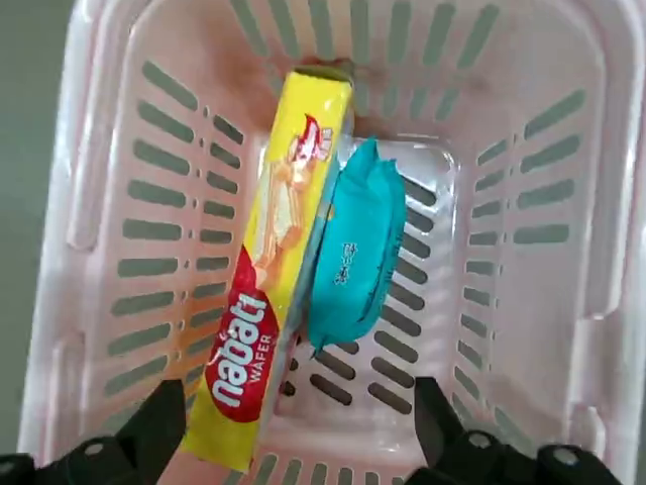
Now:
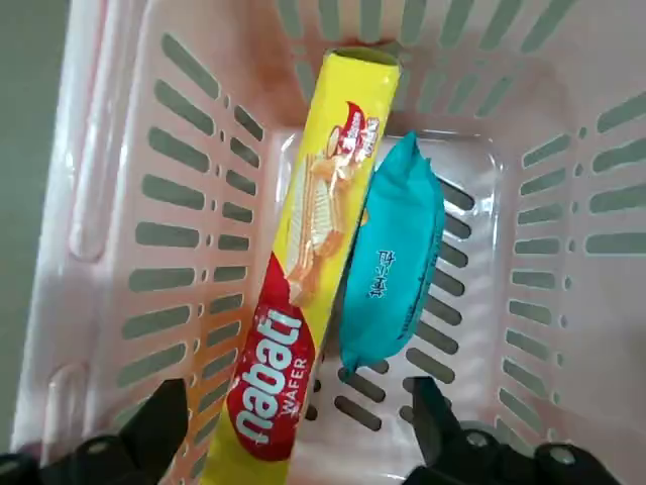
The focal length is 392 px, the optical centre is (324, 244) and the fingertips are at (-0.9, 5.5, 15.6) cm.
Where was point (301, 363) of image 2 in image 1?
[266, 338]
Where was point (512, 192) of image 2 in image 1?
[468, 189]
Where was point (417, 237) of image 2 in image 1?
[376, 231]
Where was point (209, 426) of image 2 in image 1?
[193, 396]
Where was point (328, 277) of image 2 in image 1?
[289, 265]
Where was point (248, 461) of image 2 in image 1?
[224, 422]
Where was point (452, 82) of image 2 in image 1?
[407, 92]
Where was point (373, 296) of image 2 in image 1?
[338, 283]
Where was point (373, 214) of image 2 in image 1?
[339, 210]
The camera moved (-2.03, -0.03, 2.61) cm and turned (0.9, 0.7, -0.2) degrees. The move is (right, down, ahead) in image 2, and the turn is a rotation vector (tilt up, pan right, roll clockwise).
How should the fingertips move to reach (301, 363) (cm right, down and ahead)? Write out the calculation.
Same point in image 1: (266, 338)
Lens distortion: small
Without the rotation = (266, 338) rotated by (-0.9, -0.7, 0.2) degrees = (261, 345)
Shift in x = 261 - 301 = -40 px
Pixels from centre = 261 - 324 = -63 px
Depth = (focal length · move right - pixels from centre · move ahead) / shift = (392 · (-2.03) - (-63) · 2.61) / (-40) = (-795.76 - (-164.43)) / (-40) = -631.33 / (-40) = 15.8 cm
Right of the camera = (x - centre x) · depth / focal length = (301 - 324) · 15.8 / 392 = -0.9 cm
Down from the camera = (y - centre y) · depth / focal length = (363 - 244) · 15.8 / 392 = 4.8 cm
Offset = (right, down, depth) - fingertips = (-0.9, 4.8, 15.8) - (-0.9, 5.5, 15.6) = (0.0, -0.7, 0.2) cm
Would closing now pinch that exact spot? yes
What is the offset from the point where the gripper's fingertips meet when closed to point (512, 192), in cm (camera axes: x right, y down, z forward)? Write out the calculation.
Same point in image 1: (468, 189)
Lens distortion: small
Without the rotation = (468, 189) rotated by (-0.9, -0.7, 0.2) degrees = (462, 196)
Shift in x = 462 - 512 = -50 px
Pixels from centre = 462 - 324 = 138 px
Depth = (focal length · move right - pixels from centre · move ahead) / shift = (392 · (-2.03) - 138 · 2.61) / (-50) = (-795.76 - 360.18) / (-50) = -1155.94 / (-50) = 23.1 cm
Right of the camera = (x - centre x) · depth / focal length = (512 - 324) · 23.1 / 392 = 11.1 cm
Down from the camera = (y - centre y) · depth / focal length = (192 - 244) · 23.1 / 392 = -3.1 cm
Offset = (right, down, depth) - fingertips = (11.1, -3.1, 23.1) - (-0.9, 5.5, 15.6) = (12.0, -8.6, 7.5) cm
Would closing now pinch that exact spot? no
